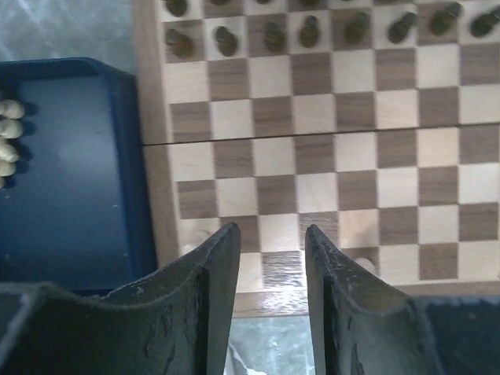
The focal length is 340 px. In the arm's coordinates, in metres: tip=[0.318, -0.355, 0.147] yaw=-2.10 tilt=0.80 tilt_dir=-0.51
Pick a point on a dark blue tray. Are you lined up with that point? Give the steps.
Dark blue tray: at (58, 229)
Where the gripper would land if lowered vertically: (280, 199)
Gap right in the picture ≈ -0.194 m
Gap up in the picture ≈ -0.033 m
Picture right, in the arm's axes = (cos(yaw), sin(yaw)) = (cos(-2.10), sin(-2.10)) = (-0.505, -0.863)
Picture up, in the arm's axes = (-sin(yaw), cos(yaw)) = (0.863, -0.505)
Move = gap right × picture right + gap up × picture up = -0.194 × (-0.505, -0.863) + (-0.033) × (0.863, -0.505) = (0.069, 0.184) m
Target = tip + move = (0.318, -0.355) + (0.069, 0.184) = (0.387, -0.171) m
Distance to move = √(0.069² + 0.184²) = 0.197 m
Lined up (within 0.02 m)? 0.197 ≥ 0.02, so no
